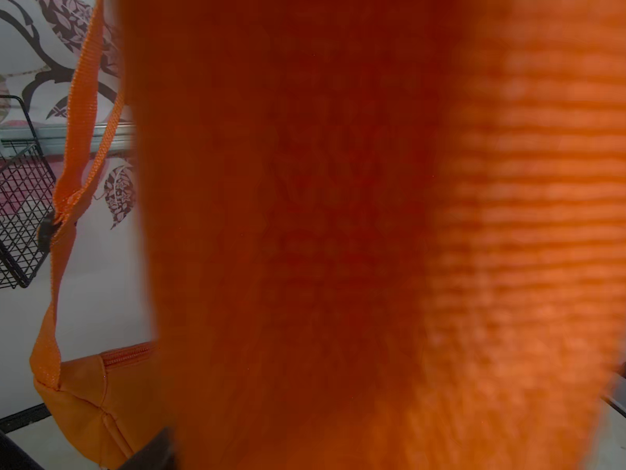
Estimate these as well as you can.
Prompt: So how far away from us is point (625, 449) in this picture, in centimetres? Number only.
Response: 41.6

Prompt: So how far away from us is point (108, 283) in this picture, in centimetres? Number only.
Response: 48.5

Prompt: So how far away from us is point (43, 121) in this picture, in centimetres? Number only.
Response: 35.6

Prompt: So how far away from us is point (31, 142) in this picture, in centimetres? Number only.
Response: 33.8

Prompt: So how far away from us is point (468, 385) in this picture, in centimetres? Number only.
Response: 5.2

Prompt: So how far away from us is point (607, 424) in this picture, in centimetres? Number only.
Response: 44.9

